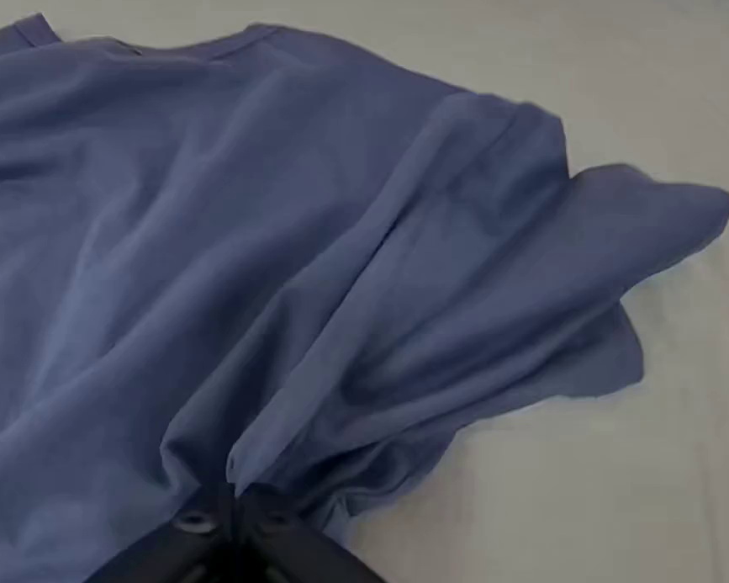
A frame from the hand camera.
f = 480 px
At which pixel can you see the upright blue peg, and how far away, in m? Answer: I don't see any upright blue peg in this image.
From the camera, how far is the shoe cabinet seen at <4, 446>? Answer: I don't see any shoe cabinet in this image.
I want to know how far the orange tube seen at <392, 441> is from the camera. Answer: I can't spot any orange tube.
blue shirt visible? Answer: yes
